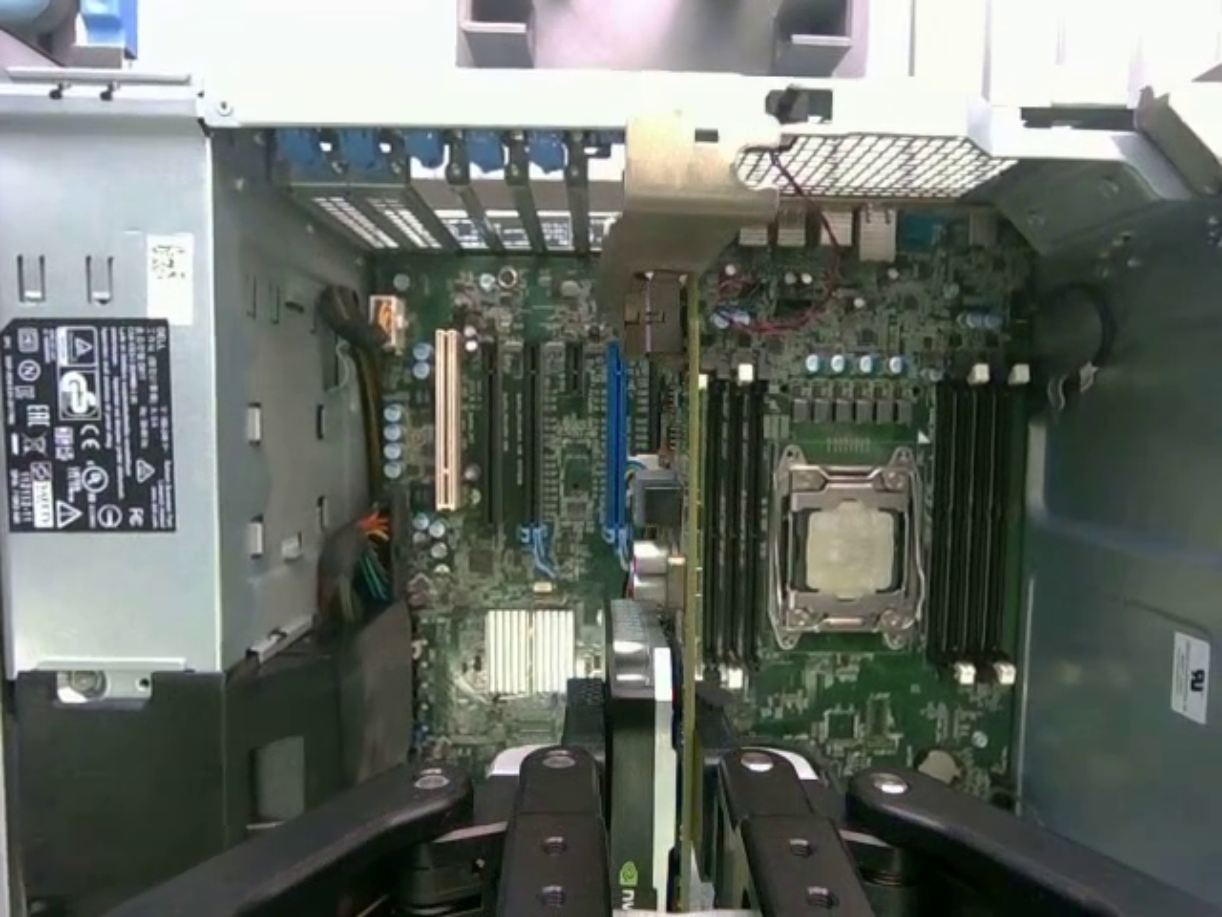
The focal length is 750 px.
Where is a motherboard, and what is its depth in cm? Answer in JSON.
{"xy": [863, 447], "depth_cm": 37.4}
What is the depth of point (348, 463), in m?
0.344
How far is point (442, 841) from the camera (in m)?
0.092
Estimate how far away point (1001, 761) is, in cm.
38.5
